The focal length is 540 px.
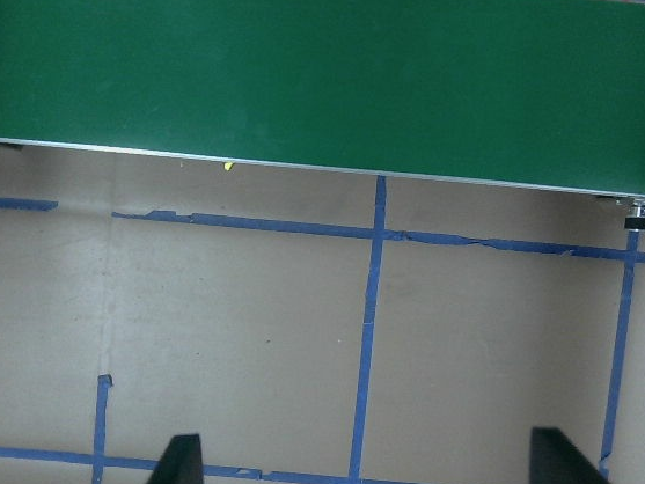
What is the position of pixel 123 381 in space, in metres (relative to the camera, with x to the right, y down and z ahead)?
(-0.191, 0.134, 0.512)

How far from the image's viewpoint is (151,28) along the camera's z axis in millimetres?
424

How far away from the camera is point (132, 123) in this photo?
42.5 centimetres

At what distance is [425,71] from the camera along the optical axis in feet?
1.40

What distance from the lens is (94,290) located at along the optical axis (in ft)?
1.67

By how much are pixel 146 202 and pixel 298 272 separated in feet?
0.52

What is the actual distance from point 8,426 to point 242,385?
0.23 m

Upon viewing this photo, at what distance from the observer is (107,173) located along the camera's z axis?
0.50 meters

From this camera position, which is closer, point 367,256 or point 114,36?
point 114,36

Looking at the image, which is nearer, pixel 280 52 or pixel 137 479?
pixel 280 52

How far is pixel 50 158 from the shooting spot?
1.653ft

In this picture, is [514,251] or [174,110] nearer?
[174,110]

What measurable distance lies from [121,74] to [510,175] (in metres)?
0.32

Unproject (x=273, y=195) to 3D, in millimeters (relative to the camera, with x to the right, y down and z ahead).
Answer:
(-46, -44, 503)

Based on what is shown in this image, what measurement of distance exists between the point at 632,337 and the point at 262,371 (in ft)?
1.16

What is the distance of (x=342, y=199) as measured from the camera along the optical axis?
502mm

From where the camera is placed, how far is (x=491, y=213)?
1.646ft

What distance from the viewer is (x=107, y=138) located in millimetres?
425

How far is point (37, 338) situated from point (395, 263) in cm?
34.8

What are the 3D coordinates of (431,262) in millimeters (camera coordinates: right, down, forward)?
(103, 19, 504)

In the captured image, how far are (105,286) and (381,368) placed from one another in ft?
0.90
